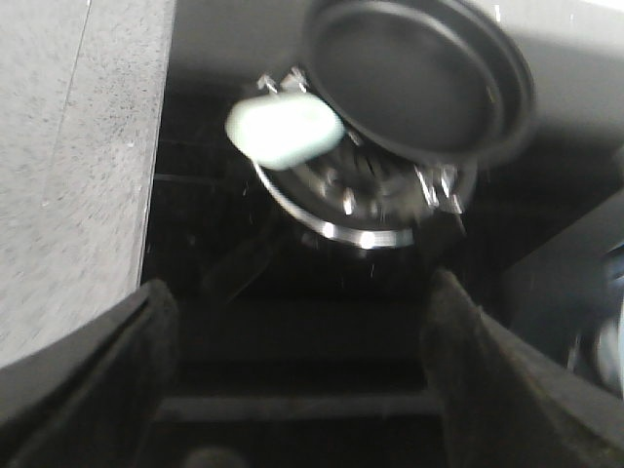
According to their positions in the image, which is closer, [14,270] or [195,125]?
[14,270]

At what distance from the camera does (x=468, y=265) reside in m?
0.35

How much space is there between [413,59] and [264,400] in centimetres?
24.2

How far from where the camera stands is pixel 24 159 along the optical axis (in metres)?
0.30

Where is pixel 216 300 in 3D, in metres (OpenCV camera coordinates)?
(-0.058, 0.053, 0.290)

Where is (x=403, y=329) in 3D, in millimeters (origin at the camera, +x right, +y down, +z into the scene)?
(59, 76, 312)

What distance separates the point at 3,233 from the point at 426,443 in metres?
0.28

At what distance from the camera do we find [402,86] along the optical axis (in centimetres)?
31.8

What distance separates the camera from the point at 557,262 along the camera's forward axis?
37.2cm

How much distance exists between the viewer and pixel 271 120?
210mm

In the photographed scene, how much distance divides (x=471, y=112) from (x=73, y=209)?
0.862ft

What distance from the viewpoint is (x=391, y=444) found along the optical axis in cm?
27.7

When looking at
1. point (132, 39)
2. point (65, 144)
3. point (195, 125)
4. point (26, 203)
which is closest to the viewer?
point (26, 203)

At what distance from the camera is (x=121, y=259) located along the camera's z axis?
0.29 metres

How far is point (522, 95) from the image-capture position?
313 millimetres

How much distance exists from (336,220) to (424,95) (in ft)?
0.34

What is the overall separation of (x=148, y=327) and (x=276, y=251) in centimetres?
22.2

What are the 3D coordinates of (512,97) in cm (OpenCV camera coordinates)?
(13.1, -7.6, 31.7)

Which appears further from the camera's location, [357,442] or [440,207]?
[440,207]

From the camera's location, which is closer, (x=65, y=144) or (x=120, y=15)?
(x=65, y=144)

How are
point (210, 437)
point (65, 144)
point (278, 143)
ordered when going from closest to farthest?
point (278, 143) → point (210, 437) → point (65, 144)

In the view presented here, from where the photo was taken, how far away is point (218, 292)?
0.29 metres

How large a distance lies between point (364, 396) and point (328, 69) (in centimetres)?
20.1
